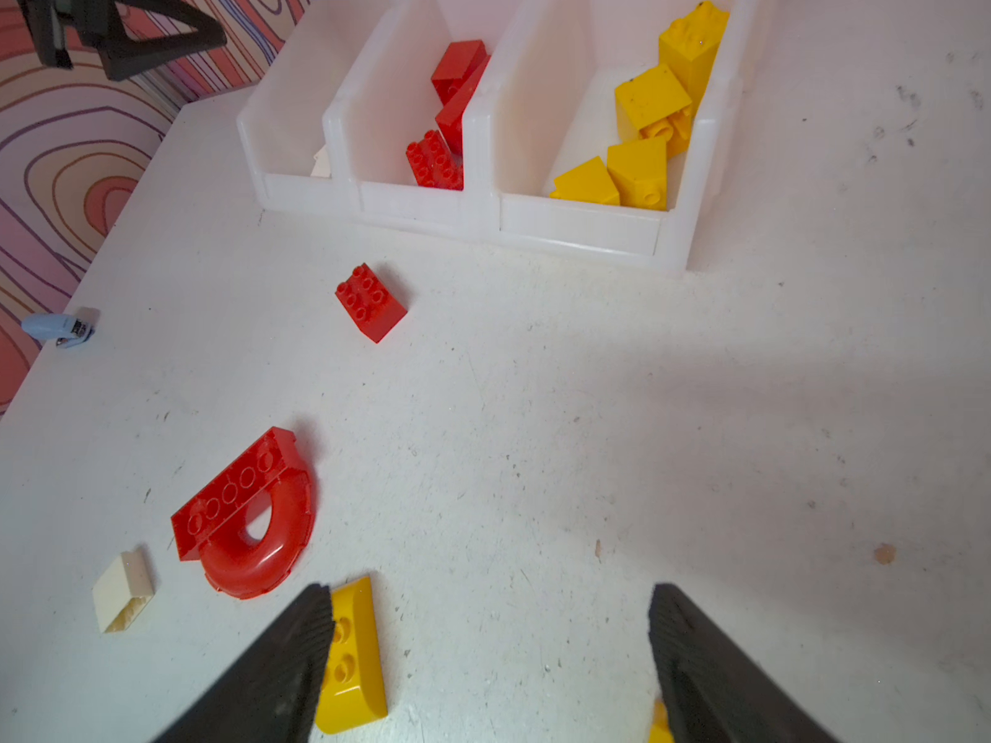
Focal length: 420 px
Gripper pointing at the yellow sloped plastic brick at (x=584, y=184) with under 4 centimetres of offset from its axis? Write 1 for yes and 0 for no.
0
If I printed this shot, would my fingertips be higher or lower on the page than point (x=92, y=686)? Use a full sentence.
The fingertips are higher in the shot.
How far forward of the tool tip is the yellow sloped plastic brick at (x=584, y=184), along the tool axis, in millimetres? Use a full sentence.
To be level with the yellow sloped plastic brick at (x=584, y=184), the gripper must still advance 199 millimetres.
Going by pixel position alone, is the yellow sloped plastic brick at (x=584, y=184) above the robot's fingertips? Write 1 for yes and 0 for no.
1.
